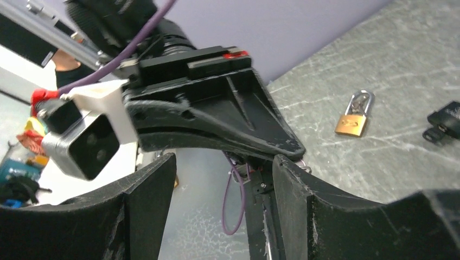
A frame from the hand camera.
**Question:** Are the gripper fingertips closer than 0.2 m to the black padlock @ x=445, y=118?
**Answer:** no

